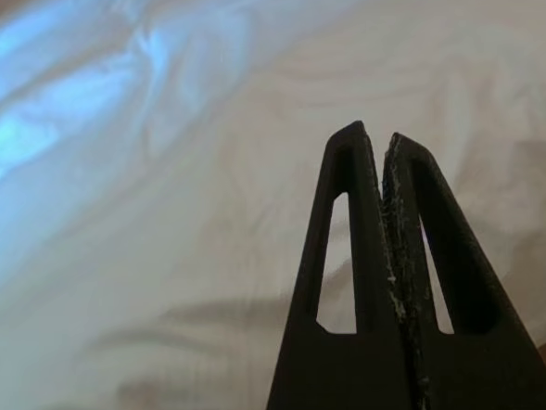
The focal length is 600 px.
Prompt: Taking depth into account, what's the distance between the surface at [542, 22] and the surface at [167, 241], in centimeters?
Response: roughly 40.7 centimeters

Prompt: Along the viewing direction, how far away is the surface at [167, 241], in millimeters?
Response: roughly 553 millimeters

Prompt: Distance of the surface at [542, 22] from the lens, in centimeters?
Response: roughly 54.1 centimeters

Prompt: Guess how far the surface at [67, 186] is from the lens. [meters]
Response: roughly 0.666 meters

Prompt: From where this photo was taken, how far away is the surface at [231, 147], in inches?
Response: roughly 23.9 inches

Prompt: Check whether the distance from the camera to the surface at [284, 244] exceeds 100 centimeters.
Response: no

